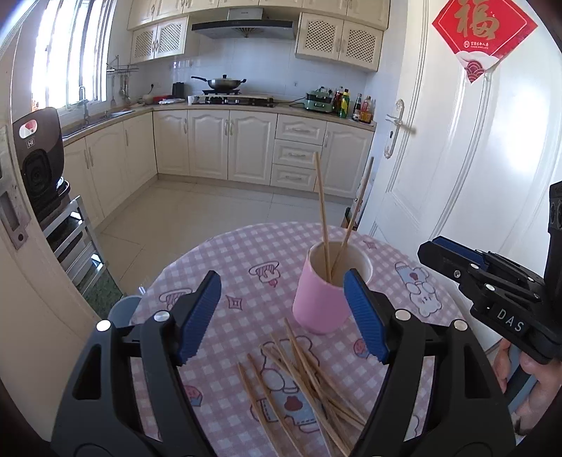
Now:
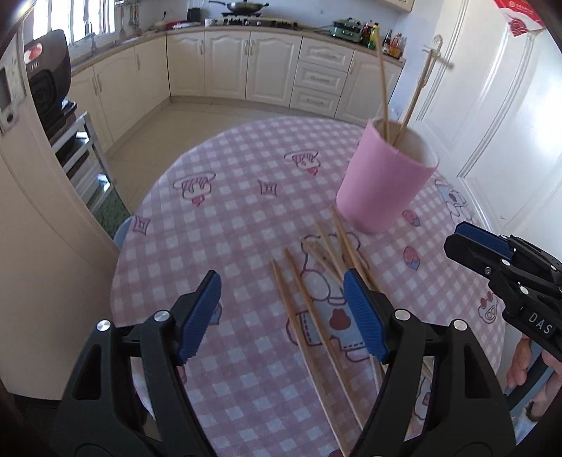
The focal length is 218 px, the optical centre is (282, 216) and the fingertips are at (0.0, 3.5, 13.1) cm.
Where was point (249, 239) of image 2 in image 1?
[220, 346]
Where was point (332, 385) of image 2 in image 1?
[289, 449]
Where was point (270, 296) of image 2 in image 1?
[237, 388]
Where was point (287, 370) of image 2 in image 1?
[252, 437]
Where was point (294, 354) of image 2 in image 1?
[257, 427]
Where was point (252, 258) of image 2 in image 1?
[222, 361]
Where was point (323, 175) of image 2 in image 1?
[282, 286]
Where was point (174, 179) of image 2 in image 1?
[160, 293]
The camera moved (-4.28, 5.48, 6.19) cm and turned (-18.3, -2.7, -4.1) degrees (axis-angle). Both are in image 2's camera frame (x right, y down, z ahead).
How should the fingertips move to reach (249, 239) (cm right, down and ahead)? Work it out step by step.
In image 1: (220, 346)
Lens distortion: too large to triangulate
Depth by eye: about 21.1 cm
Right of the camera = (x - centre x) * depth / focal length = (249 - 282) * 21.1 / 218 = -3.2 cm
Down from the camera = (y - centre y) * depth / focal length = (239 - 216) * 21.1 / 218 = 2.2 cm
From the fingertips = (right, down, depth) - fingertips = (-3.2, 2.2, 21.1) - (0.0, 3.5, 13.1) = (-3.2, -1.3, 8.0) cm
Between the fingers? no
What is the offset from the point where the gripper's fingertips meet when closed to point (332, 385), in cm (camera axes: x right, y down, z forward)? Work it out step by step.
In image 1: (289, 449)
Lens distortion: too large to triangulate
Depth by eye: about 13.7 cm
Right of the camera: about 4.2 cm
Down from the camera: about 14.0 cm
From the fingertips = (right, down, depth) - fingertips = (4.2, 14.0, 13.7) - (0.0, 3.5, 13.1) = (4.2, 10.5, 0.6) cm
Between the fingers? no
